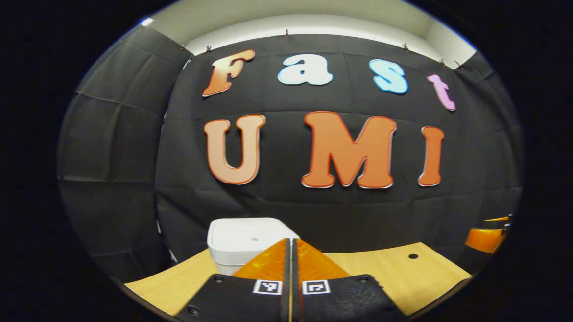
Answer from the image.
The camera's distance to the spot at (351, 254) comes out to 23 inches.
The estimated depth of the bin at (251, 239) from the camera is 13 inches.
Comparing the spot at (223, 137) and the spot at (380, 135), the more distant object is the spot at (223, 137).
